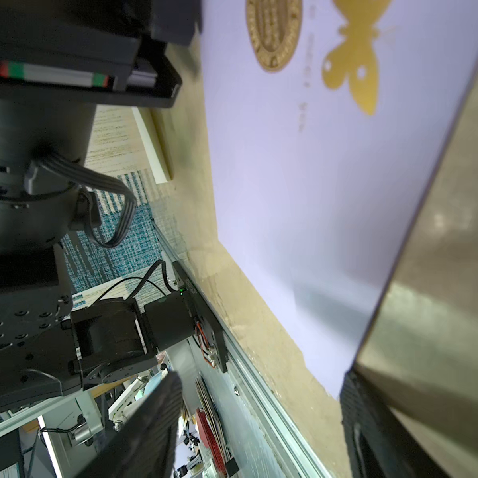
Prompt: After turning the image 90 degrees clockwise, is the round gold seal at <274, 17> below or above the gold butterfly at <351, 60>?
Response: above

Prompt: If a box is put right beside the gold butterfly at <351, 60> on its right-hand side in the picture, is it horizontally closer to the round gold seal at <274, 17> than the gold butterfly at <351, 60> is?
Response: no

